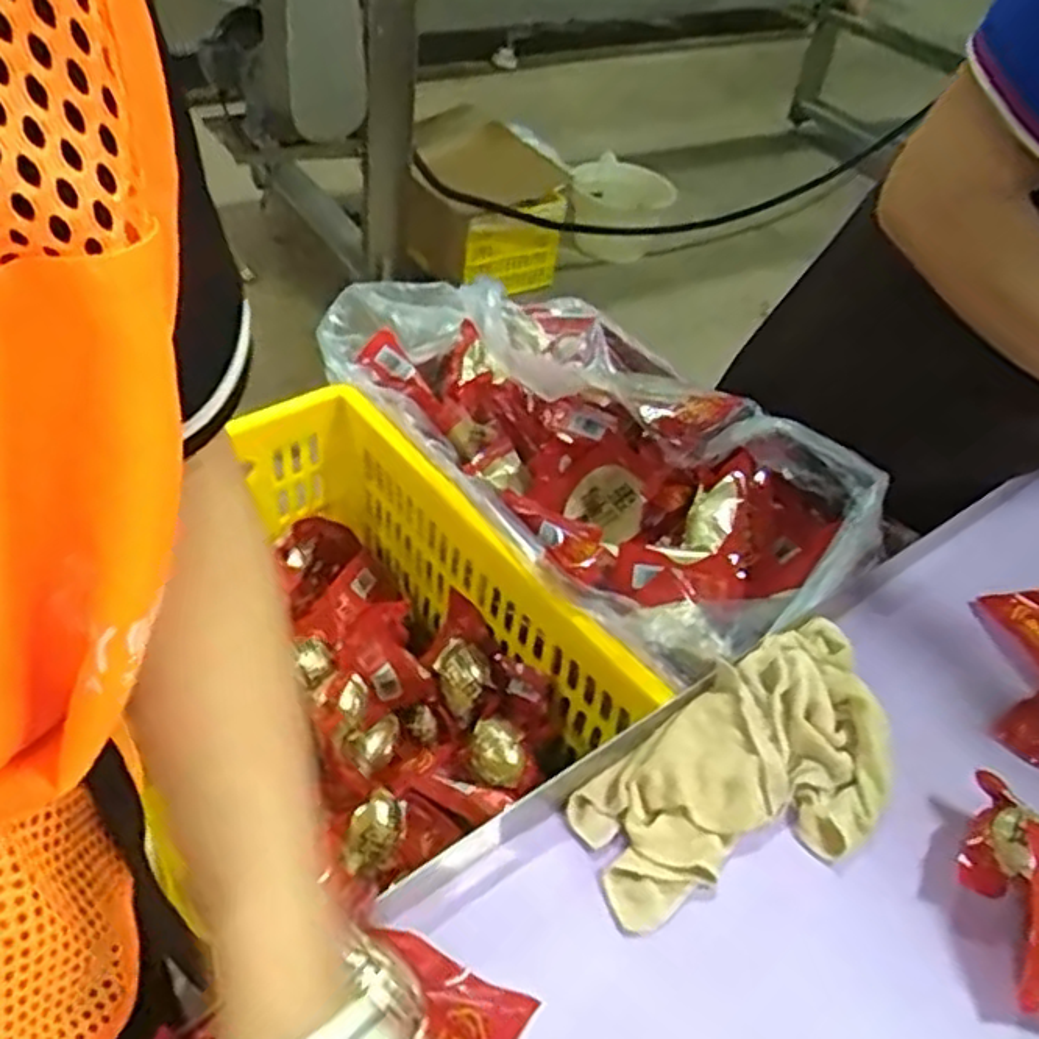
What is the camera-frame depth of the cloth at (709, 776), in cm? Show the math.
Opposite edges: (583, 842), (878, 700)
True span across the line of sight ≈ 19.7 cm
Span in pixels = √((878 − 583)² + (842 − 700)²) = 327 px
Focal length ≈ 900 px
Distance = focal length × true span / span in pixels = 900 × 19.7 / 327 = 54.2 cm
